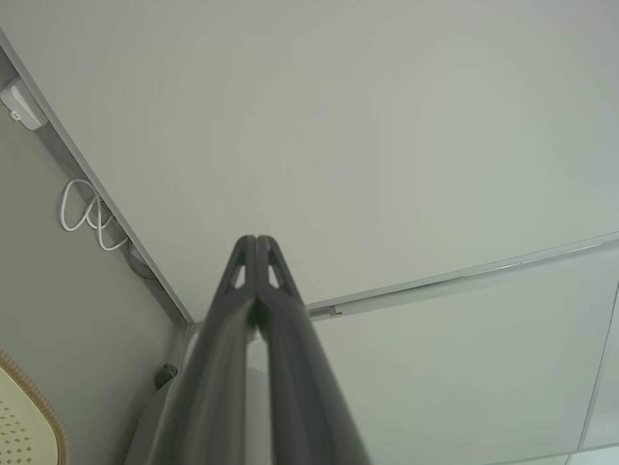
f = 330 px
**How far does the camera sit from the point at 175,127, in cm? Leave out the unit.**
64.2

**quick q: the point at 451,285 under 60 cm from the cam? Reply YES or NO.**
NO

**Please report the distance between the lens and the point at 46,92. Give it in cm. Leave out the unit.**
57.6

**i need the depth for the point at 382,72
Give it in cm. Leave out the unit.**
62.5

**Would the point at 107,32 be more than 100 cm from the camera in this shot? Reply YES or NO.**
NO

